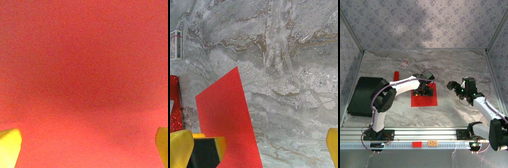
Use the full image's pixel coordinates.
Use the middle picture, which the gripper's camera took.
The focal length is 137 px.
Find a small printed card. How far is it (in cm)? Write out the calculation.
Position in the image: (176, 44)
Opposite edges: (176, 30), (176, 59)
Span in the image = 59 - 30 = 29 px
Physical span ≈ 8.8 cm
Depth = focal length × physical span / span in the image = 137 × 8.8 / 29 = 41.6 cm
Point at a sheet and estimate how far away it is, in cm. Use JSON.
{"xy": [227, 119], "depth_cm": 26.4}
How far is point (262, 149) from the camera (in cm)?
20.7
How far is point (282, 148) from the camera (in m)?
0.18
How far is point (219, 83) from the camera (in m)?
0.28
